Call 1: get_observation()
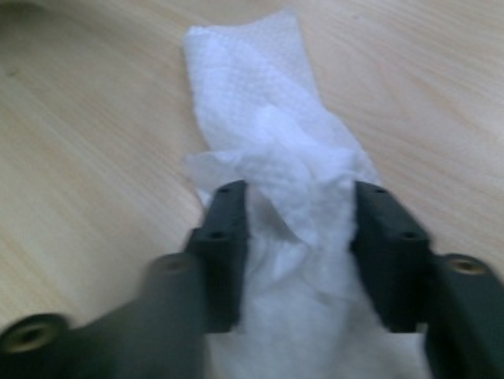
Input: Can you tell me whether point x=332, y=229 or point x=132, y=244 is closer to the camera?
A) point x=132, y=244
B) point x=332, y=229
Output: B
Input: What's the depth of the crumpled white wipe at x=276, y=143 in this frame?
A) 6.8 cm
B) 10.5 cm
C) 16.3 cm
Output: B
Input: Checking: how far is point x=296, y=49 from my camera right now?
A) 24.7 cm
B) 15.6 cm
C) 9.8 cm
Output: B
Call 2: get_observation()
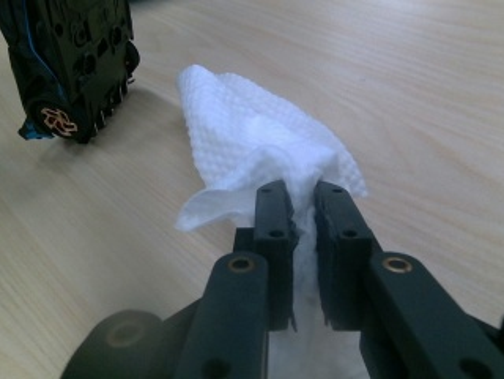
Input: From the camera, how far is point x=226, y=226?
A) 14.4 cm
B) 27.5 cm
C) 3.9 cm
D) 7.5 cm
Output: A
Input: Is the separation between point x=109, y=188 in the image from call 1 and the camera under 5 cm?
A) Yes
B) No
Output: B
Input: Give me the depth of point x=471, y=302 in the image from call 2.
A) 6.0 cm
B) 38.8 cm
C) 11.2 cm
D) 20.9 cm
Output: C
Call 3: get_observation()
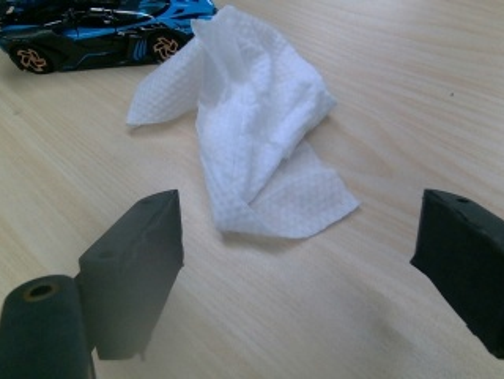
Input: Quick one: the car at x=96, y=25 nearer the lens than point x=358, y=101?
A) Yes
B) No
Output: B
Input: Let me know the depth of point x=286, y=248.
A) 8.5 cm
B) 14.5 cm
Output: B
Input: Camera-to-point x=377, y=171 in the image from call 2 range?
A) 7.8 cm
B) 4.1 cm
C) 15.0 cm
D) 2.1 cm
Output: C
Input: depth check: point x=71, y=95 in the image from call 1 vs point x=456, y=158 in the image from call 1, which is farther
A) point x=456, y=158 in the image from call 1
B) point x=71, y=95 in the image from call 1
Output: B
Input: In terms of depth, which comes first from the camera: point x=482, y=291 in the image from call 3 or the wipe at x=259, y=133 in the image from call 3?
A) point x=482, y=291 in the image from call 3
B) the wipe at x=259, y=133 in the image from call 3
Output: A
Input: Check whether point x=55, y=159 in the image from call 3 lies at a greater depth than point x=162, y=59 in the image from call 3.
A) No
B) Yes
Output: A
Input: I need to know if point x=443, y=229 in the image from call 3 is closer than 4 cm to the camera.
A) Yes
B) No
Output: B
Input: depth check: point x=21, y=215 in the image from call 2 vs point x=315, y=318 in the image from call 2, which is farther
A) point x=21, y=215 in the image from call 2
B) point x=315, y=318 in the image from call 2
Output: A
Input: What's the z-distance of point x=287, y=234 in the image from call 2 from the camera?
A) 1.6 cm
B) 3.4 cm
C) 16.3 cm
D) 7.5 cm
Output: D
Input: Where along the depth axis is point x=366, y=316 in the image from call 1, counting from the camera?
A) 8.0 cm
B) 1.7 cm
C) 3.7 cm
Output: A
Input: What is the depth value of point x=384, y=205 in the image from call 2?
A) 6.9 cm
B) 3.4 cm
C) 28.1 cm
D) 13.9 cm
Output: D
